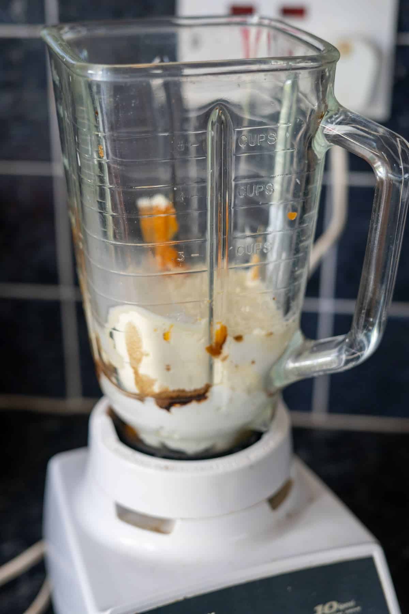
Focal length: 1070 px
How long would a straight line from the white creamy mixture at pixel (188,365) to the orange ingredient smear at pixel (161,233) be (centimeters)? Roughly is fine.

Approximately 8 cm.

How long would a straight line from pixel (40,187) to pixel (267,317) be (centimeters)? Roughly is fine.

Approximately 29 cm.

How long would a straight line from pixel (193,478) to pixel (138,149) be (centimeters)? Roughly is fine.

Approximately 17 cm.

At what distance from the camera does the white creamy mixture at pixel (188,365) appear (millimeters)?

Somewhere near 555 mm.

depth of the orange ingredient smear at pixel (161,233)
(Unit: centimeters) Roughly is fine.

About 58 cm.

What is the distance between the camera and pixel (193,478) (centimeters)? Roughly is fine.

Close to 56 cm.

